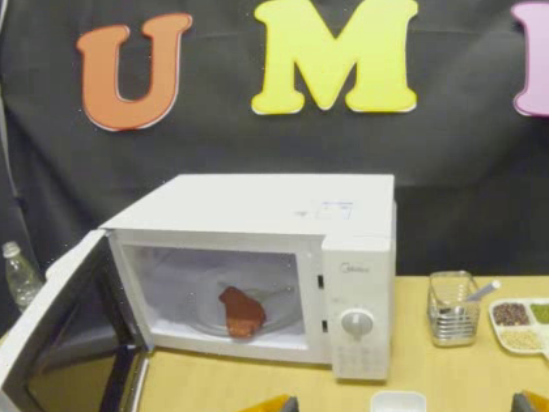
### What distance separates the spot at pixel 275,164 from the camera? (in m) No need to be exact. Use a full sentence.
The spot at pixel 275,164 sits 0.96 m from the camera.

### Estimate how far from the lens the reddish-brown food @ 241,311 is. (in m) No need to be exact. Use a full sentence.
The scene depth at the reddish-brown food @ 241,311 is 0.70 m.

### Which one is less deep in the scene, the spot at pixel 390,69 or the spot at pixel 174,169? Use a full sentence.
Between the spot at pixel 390,69 and the spot at pixel 174,169, the lens is nearest to the spot at pixel 390,69.

### Which is nearer to us in this shot, the spot at pixel 381,377 or the spot at pixel 209,35? Use a full sentence.
Of the spot at pixel 381,377 and the spot at pixel 209,35, the lower depth value goes to the spot at pixel 381,377.

### Based on this photo, what's the distance between the reddish-brown food @ 241,311 and the spot at pixel 275,164? (in m) No need to be exact. Reply in plain English.
Straight-line distance, the reddish-brown food @ 241,311 to the spot at pixel 275,164: 0.41 m.

### Give the depth of the spot at pixel 437,221 relative to the camera. (in m) No need to be exact. Use a full sentence.
Looking through the camera, the spot at pixel 437,221 is about 0.90 m away.

### How far apart, point to point, are the spot at pixel 209,35 and the spot at pixel 437,221? (in m) No need to be exact. Use a full sentence.
As the crow flies, the spot at pixel 209,35 to the spot at pixel 437,221 is 0.73 m.

